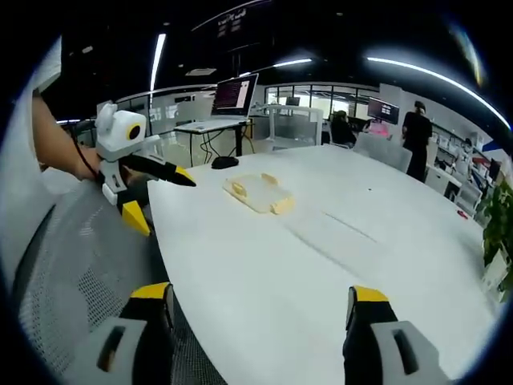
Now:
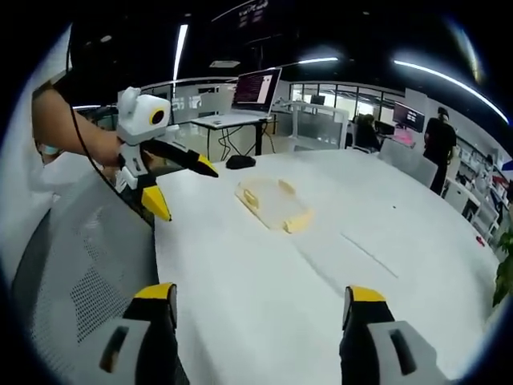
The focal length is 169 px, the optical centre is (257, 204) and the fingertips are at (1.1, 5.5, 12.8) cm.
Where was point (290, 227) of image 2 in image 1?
[276, 209]
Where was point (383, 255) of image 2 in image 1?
[365, 227]
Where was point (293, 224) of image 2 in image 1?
[279, 207]
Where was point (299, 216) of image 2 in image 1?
[284, 200]
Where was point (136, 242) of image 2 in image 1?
[131, 243]
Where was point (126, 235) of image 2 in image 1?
[119, 238]
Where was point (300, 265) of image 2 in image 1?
[290, 238]
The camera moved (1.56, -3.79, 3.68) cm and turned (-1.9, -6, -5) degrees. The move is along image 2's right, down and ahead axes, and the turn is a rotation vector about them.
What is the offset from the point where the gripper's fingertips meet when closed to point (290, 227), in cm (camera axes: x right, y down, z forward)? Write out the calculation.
Same point in image 1: (276, 209)
Lens distortion: small
Corrected for the turn = (276, 209) rotated by (1.9, 6, 5) degrees = (294, 206)
Disparity in y = 206 − 227 = -21 px
Pixels from centre = 206 − 204 = 2 px
Depth = (focal length × move down − pixels from centre × move ahead) ÷ disparity = (169 × (-3.79) − 2 × 3.68) ÷ (-21) = (-640.51 − 7.36) ÷ (-21) = -647.87 ÷ (-21) = 30.9 cm
Right of the camera = (x − centre x) × depth ÷ focal length = (290 − 257) × 30.9 ÷ 169 = 6.0 cm
Down from the camera = (y − centre y) × depth ÷ focal length = (227 − 204) × 30.9 ÷ 169 = 4.2 cm
From the fingertips = (right, down, depth) − fingertips = (6.0, 4.2, 30.9) − (1.1, 5.5, 12.8) = (4.9, -1.3, 18.1) cm
Would closing now pinch that exact spot? no
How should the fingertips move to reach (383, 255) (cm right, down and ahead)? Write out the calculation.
Same point in image 1: (365, 227)
Lens distortion: too large to triangulate
Depth by eye ≈ 24.8 cm
Right of the camera ≈ 24.2 cm
Down from the camera ≈ 9.7 cm
From the fingertips = (right, down, depth) − fingertips = (24.2, 9.7, 24.8) − (1.1, 5.5, 12.8) = (23.1, 4.2, 12.0) cm
Would closing now pinch that exact spot? no
